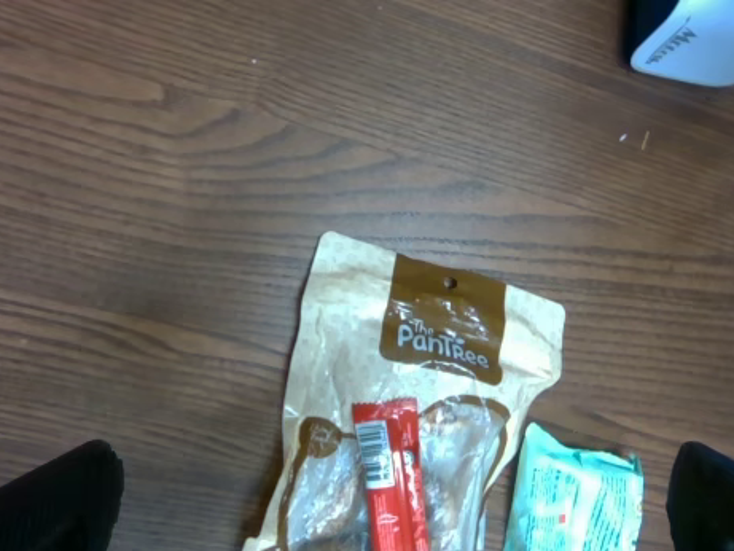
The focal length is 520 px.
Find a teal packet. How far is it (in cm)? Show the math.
Position in the image: (575, 508)
Opposite edges: (514, 497), (641, 519)
Apparent size = √((641 - 514)² + (519 - 497)²) = 129 px
Real size ≈ 7.3 cm
Distance from the camera = focal length × real size / apparent size = 520 × 7.3 / 129 = 29.4 cm
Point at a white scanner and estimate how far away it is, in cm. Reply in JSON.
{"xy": [702, 42], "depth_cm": 30.2}
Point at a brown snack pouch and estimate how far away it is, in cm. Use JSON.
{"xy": [421, 332], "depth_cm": 27.2}
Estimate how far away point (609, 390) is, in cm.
32.5
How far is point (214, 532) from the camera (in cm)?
27.0
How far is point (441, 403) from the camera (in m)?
0.27
